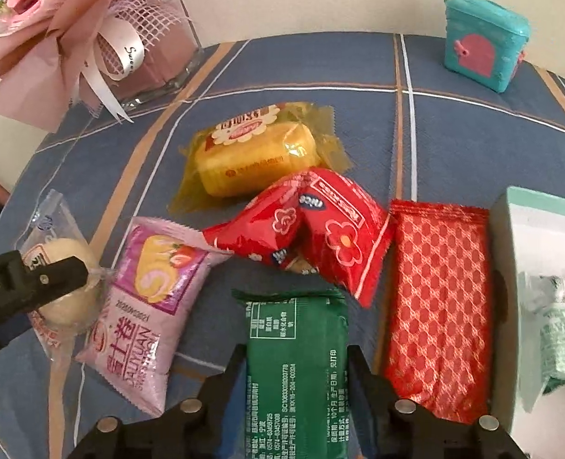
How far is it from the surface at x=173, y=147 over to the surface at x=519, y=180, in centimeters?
27.4 centimeters

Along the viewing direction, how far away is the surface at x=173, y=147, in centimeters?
23.5 centimeters

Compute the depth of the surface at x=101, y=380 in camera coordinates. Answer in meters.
0.144 meters

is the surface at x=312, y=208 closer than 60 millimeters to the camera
No

